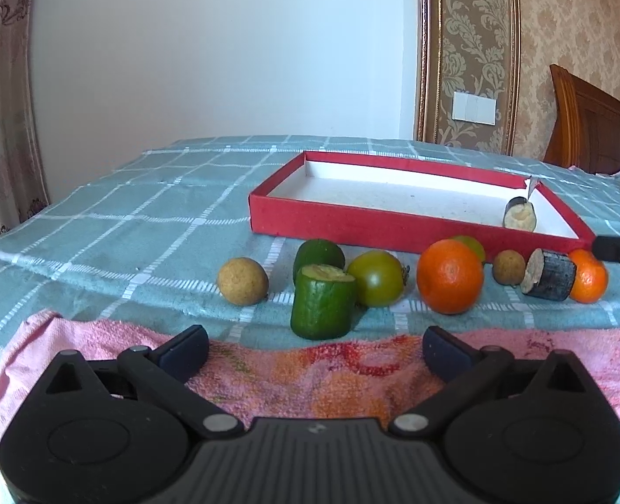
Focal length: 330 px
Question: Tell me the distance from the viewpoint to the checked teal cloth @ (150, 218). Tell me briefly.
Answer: Roughly 12.3 in.

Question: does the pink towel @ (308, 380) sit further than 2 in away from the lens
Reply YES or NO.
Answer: YES

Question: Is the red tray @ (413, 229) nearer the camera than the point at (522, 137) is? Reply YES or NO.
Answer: YES

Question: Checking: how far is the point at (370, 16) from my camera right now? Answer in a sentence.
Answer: That's 30.7 in.

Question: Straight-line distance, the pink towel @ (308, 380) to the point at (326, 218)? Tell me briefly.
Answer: About 5.7 in.

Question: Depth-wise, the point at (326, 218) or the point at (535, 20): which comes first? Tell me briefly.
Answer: The point at (326, 218), by the look of it.

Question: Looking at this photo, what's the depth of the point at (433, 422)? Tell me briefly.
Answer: About 2.4 in from the camera.

